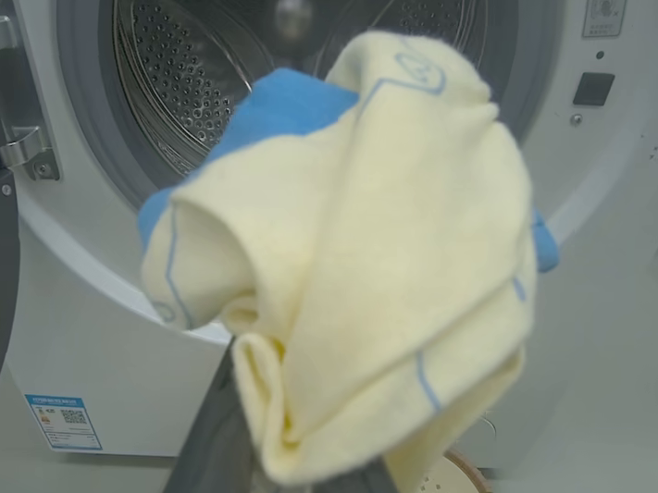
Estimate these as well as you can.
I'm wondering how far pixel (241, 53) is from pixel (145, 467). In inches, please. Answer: 20.2 inches
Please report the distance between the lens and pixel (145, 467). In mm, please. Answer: 553 millimeters
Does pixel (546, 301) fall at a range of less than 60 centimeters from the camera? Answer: yes
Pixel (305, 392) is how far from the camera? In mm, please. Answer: 68 millimeters
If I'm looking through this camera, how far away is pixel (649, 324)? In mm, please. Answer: 878 millimeters
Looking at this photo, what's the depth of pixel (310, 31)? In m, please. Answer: 0.358 meters
